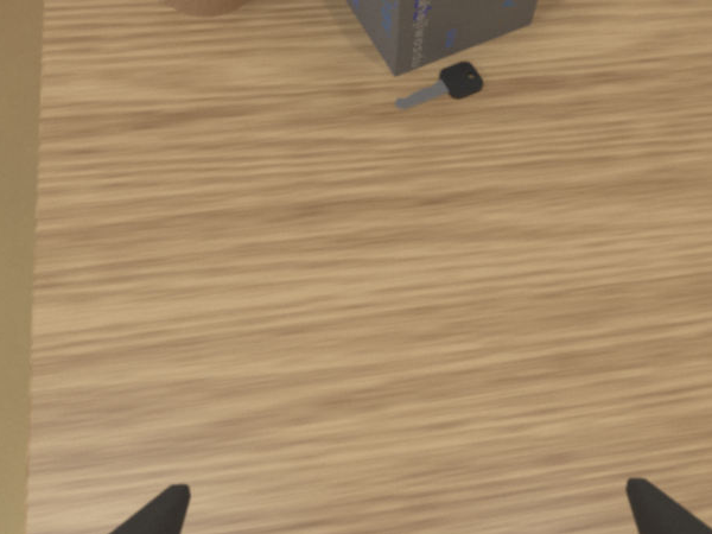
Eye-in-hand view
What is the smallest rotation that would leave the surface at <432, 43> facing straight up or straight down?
90 degrees

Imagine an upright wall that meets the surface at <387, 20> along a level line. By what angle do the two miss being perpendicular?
90 degrees

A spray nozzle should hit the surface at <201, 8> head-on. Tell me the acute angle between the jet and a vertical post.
85 degrees

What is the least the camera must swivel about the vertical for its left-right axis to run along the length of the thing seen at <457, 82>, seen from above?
26 degrees

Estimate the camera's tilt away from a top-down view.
25 degrees

